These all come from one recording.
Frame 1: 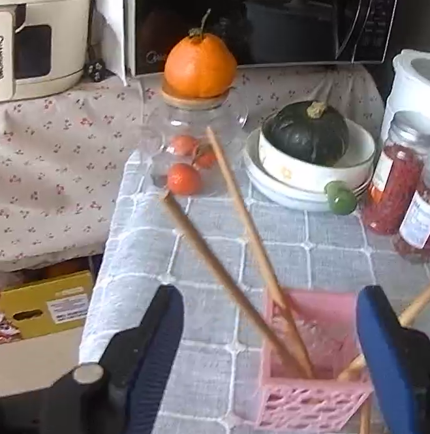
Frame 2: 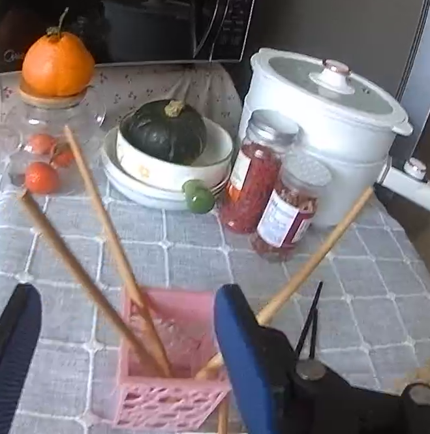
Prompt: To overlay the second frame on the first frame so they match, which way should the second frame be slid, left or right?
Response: right

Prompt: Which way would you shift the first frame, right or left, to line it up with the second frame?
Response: left

